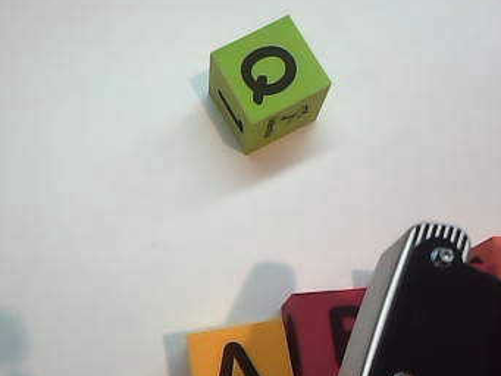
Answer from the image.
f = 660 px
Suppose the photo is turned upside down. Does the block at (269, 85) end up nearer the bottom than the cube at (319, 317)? yes
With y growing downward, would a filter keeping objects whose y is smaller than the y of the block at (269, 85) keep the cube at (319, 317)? no
